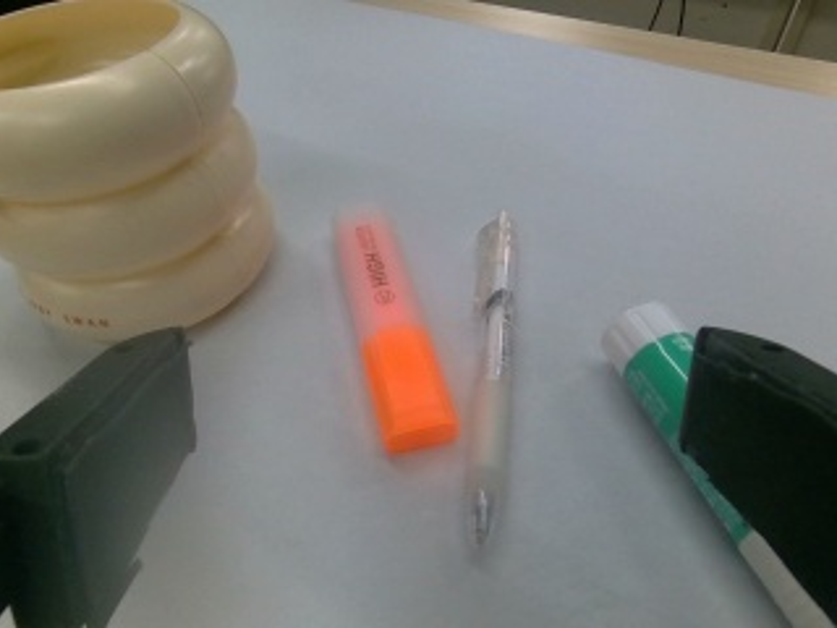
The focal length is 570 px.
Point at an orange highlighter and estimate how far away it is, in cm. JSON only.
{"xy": [417, 414], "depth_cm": 17.2}
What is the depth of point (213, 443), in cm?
18.5
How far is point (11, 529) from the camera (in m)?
0.061
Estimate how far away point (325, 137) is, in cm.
31.8
